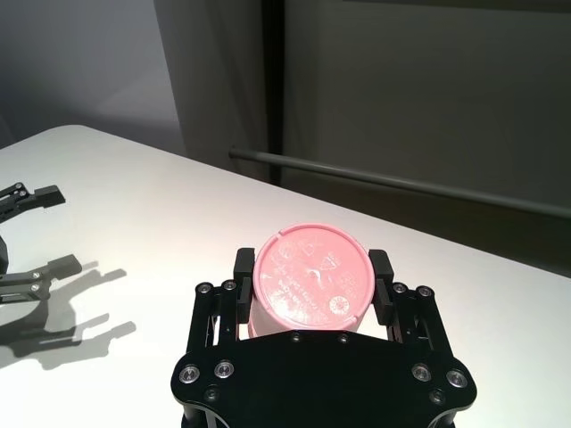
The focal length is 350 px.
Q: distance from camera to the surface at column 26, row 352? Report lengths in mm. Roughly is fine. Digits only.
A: 320
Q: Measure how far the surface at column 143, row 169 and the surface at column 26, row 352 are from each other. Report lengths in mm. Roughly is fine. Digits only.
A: 310
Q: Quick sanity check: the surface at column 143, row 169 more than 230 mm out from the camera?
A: yes
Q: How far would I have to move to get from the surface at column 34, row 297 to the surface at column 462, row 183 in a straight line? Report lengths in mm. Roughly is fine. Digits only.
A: 882
